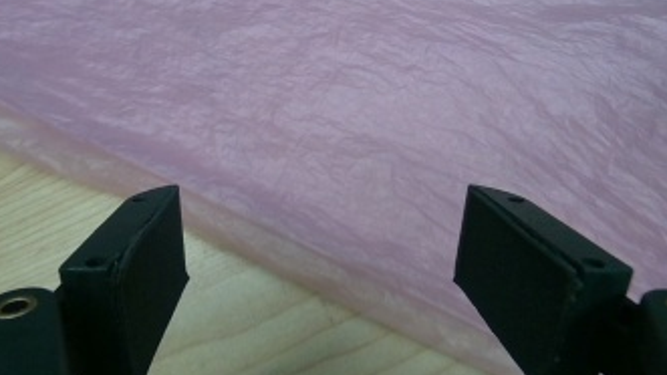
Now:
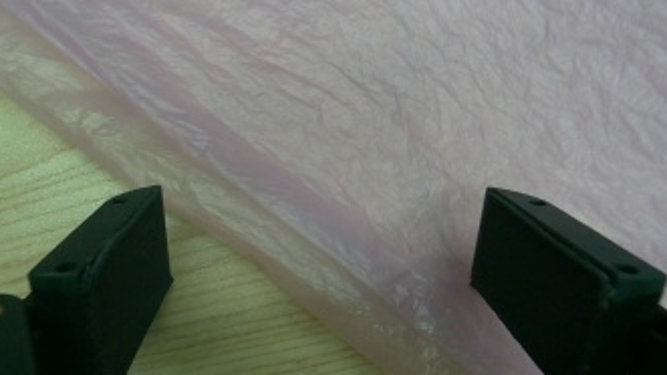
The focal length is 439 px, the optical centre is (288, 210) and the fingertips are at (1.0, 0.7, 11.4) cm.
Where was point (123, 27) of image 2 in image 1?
[40, 88]
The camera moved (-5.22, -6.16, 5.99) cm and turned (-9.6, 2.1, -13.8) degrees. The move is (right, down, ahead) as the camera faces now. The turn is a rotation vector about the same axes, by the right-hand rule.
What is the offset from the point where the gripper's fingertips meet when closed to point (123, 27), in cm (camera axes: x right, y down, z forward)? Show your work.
Same point in image 1: (40, 88)
Lens distortion: small
With the camera's turn undone = (40, 88) rotated by (9.6, -2.1, 13.8) degrees = (48, -64)
Parallax in y = -64 - 27 = -91 px
Pixels from centre = -64 - 210 = -274 px
Depth = (focal length * move down - pixels from centre * move ahead) / parallax = (439 * (-6.16) - (-274) * 5.99) / (-91) = (-2704.24 - (-1641.26)) / (-91) = -1062.98 / (-91) = 11.7 cm
Right of the camera = (x - centre x) * depth / focal length = (123 - 288) * 11.7 / 439 = -4.4 cm
Down from the camera = (y - centre y) * depth / focal length = (27 - 210) * 11.7 / 439 = -4.9 cm
From the fingertips = (right, down, depth) - fingertips = (-4.4, -4.9, 11.7) - (1.0, 0.7, 11.4) = (-5.4, -5.6, 0.3) cm
Would the fingertips close on that exact spot? no
